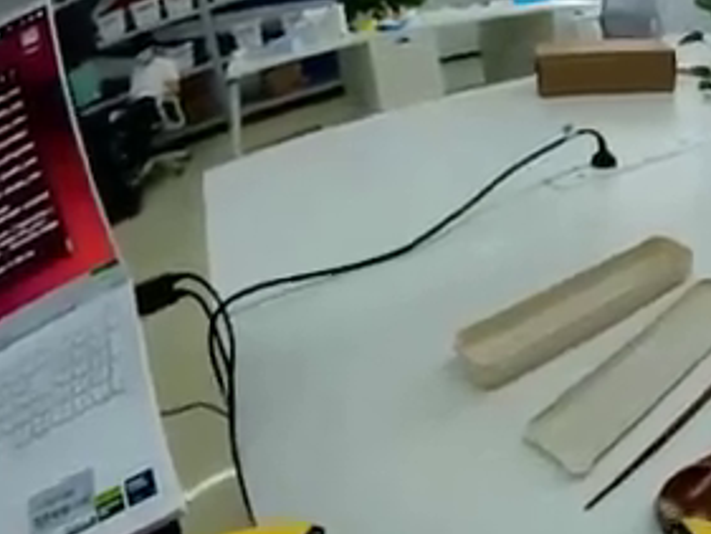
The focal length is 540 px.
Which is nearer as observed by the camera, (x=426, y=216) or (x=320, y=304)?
(x=320, y=304)

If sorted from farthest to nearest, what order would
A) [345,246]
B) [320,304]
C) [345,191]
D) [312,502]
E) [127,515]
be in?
[345,191] > [345,246] > [320,304] > [312,502] > [127,515]

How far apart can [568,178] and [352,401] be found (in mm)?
401

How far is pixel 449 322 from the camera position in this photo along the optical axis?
455 mm

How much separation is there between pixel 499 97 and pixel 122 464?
3.167ft

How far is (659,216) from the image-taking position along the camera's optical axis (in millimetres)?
492

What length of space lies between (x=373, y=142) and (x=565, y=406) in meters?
0.70

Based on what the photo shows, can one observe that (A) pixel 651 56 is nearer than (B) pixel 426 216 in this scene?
No

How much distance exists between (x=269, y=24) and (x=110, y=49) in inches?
58.60

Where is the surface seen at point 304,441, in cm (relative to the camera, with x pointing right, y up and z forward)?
(-4.3, -12.8, 39.1)

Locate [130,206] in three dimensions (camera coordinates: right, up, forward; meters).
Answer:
(-1.682, 0.436, 3.708)

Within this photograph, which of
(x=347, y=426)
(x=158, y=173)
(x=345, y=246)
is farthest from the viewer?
(x=158, y=173)

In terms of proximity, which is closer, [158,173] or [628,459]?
[628,459]

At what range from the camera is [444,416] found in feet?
1.21

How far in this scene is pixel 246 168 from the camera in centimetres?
106.3

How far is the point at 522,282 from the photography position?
0.47 meters

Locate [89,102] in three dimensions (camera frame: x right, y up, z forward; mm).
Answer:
(-2436, 1392, 4198)

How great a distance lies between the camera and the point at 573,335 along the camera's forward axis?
385mm

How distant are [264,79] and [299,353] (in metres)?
4.43

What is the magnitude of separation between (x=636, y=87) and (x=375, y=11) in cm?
251.8

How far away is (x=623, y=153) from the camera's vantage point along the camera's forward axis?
647mm

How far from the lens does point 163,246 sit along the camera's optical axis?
2.83 meters

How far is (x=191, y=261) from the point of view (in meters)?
2.48
